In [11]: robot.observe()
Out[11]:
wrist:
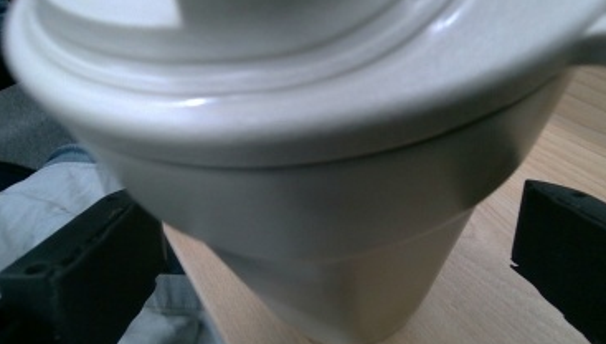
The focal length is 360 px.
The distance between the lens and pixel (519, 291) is 15.0 centimetres.
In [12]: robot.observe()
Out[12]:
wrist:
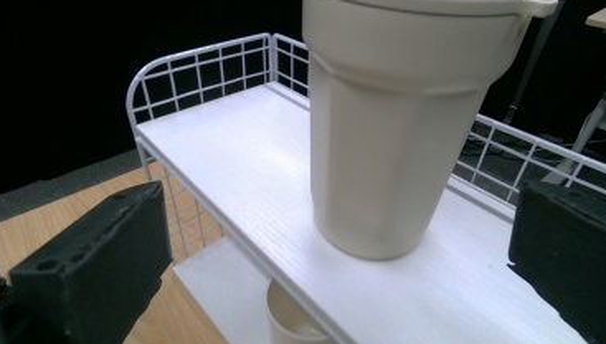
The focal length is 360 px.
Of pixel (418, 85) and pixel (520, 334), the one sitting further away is pixel (520, 334).
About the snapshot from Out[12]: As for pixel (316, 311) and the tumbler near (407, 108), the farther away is pixel (316, 311).
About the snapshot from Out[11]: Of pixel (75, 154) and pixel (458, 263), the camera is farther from pixel (75, 154).
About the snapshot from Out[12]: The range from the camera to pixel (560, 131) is 190.4 centimetres.
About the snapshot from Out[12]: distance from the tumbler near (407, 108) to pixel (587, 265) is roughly 8.2 centimetres
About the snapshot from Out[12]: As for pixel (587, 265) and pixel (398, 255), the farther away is pixel (398, 255).
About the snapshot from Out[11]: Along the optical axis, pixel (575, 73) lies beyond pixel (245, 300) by 5.6 centimetres.
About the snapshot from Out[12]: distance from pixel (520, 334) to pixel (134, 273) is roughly 17.8 centimetres
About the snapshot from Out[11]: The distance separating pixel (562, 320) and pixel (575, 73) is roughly 16.0 centimetres.
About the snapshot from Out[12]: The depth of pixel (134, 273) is 7.3 centimetres.
